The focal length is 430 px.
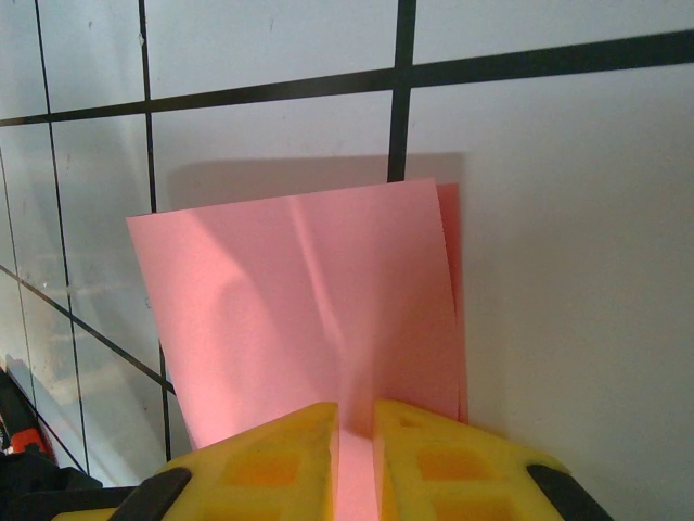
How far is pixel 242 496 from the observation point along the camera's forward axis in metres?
0.058

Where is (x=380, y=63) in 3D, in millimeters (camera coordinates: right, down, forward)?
(6, -38, 81)

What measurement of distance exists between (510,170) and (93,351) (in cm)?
21.5

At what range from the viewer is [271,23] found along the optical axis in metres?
0.098

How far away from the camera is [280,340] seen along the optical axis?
10.9 centimetres

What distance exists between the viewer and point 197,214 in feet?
0.390

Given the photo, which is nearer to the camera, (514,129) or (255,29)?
(514,129)

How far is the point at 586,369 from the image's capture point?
2.59 inches

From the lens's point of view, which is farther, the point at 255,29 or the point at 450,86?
the point at 255,29

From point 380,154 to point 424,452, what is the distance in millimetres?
55

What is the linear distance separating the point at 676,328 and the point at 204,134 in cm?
11.7

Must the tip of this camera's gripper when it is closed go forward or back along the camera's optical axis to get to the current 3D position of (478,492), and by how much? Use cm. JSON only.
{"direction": "back", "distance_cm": 3.5}

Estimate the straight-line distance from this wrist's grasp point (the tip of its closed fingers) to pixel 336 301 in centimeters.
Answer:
2.7

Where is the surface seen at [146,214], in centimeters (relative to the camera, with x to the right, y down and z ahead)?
(-6.6, -1.7, 14.0)

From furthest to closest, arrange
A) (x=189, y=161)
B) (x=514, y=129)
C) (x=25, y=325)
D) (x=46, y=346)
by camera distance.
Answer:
1. (x=25, y=325)
2. (x=46, y=346)
3. (x=189, y=161)
4. (x=514, y=129)

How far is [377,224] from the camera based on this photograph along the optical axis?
3.28 inches

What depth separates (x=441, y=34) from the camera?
73 mm

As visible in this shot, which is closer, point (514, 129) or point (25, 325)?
point (514, 129)

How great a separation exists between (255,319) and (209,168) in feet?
0.150

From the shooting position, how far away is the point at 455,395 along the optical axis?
0.081 meters

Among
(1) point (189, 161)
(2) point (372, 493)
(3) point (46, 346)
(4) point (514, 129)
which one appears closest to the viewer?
(4) point (514, 129)

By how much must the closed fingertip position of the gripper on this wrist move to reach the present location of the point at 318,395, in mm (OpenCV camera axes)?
(-9, -3, 11)

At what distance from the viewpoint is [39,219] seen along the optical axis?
0.236 m

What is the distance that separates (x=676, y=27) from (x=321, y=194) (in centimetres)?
6.2

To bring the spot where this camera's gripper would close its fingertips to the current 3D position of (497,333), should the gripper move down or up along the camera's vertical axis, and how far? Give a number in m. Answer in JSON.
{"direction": "up", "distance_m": 0.022}

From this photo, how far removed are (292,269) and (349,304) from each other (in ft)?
0.058

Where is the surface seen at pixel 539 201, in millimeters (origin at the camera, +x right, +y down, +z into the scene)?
(30, -10, 67)
